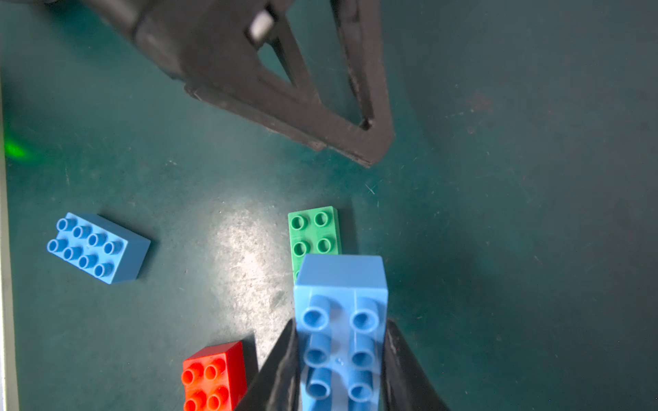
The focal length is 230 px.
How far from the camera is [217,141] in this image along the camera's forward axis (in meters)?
0.205

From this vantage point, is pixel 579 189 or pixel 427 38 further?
pixel 427 38

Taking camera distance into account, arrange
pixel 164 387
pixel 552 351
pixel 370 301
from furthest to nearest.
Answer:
1. pixel 164 387
2. pixel 552 351
3. pixel 370 301

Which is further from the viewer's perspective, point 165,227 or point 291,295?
point 165,227

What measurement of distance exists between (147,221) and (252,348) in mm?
137

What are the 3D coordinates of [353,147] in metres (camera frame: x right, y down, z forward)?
(0.010, -0.021, 0.093)

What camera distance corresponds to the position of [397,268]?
0.169 metres

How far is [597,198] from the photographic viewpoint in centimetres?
15.9

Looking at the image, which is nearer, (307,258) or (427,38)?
(307,258)

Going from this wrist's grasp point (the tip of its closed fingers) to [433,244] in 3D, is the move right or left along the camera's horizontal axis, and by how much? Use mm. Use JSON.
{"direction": "right", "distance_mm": 70}

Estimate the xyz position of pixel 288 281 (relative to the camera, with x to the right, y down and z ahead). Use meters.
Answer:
(-0.032, 0.056, 0.178)

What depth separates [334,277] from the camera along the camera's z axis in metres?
0.083

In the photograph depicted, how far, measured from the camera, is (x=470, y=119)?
7.00 inches

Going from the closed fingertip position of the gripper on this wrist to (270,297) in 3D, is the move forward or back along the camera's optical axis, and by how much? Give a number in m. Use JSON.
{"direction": "forward", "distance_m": 0.083}

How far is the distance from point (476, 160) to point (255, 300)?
0.641 feet

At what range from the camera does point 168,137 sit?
0.213 metres

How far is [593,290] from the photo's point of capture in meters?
0.151

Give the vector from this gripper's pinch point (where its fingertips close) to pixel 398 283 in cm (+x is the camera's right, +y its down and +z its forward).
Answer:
(4.4, 0.3, 7.2)

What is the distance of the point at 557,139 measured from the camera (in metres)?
0.168

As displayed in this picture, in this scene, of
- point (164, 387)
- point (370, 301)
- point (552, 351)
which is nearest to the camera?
point (370, 301)

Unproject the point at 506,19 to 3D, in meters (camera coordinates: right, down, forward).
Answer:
(0.143, -0.140, 0.186)

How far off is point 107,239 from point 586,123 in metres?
0.371

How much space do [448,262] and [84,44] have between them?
0.410 metres

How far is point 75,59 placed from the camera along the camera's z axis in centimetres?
24.6

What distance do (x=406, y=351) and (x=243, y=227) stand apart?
0.509 feet

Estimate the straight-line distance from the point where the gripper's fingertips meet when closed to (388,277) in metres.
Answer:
0.083

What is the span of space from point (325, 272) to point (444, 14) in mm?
227
